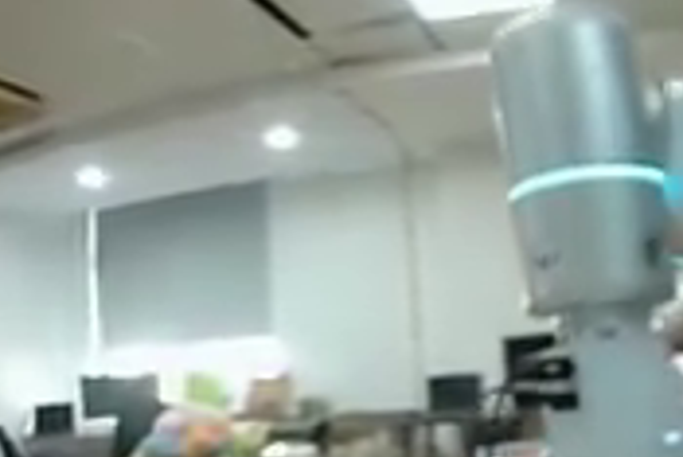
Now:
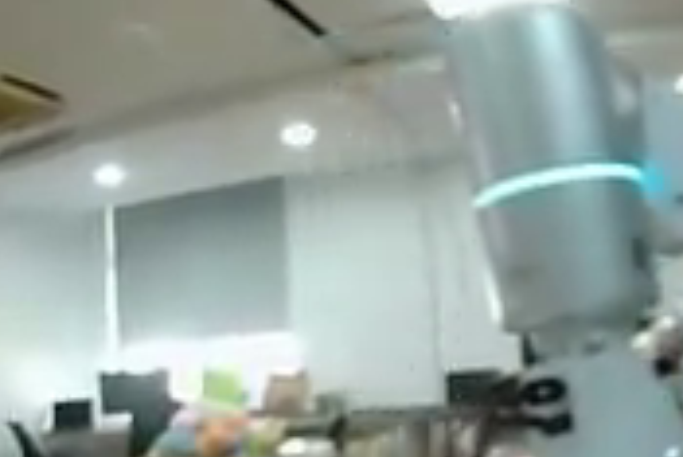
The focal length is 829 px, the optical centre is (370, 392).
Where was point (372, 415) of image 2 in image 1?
[354, 420]
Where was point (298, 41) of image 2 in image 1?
[282, 43]
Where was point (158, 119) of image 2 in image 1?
[141, 121]
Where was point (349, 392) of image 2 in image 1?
[331, 396]
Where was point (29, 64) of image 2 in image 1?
[12, 65]
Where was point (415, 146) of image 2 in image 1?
[399, 149]
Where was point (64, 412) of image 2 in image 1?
[45, 415]
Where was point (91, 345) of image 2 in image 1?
[74, 348]
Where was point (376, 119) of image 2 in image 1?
[359, 122]
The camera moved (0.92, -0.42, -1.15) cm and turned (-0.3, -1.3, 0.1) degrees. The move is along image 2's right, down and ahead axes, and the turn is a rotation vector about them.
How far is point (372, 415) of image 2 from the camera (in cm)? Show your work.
Match in image 1: (354, 420)
Lens distortion: small
Corrected for the turn = (354, 420) rotated by (0.3, 1.3, -0.1) degrees = (373, 416)
Parallax in x = 373 - 372 = 1 px, too small to triangulate
Depth by eye ≈ 524.9 cm
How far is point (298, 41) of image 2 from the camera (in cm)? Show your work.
Match in image 1: (282, 43)
Lens distortion: too large to triangulate
Depth by eye ≈ 373.4 cm
